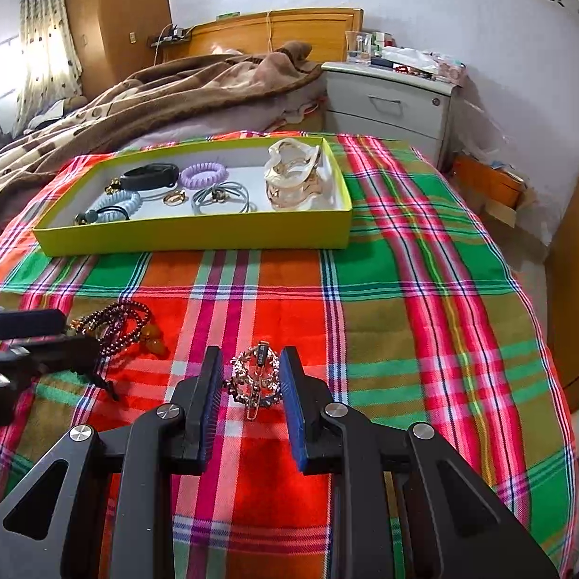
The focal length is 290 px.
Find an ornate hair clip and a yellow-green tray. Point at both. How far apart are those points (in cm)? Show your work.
Ornate hair clip: pixel (255, 377), depth ~ 12.6 cm
Yellow-green tray: pixel (194, 240), depth ~ 20.7 cm
Offset in the image plane ~ 8.5 cm
Depth offset = 20.7 - 12.6 = 8.1 cm
Distance = sqrt(offset in the image plane**2 + depth offset**2) = sqrt(8.5**2 + 8.1**2) = 11.7 cm
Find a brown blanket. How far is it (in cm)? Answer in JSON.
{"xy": [156, 103], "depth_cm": 57.7}
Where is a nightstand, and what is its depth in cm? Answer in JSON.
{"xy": [387, 103], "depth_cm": 64.6}
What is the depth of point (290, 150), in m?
0.250
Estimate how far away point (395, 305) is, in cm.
16.4
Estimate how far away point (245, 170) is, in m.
0.298
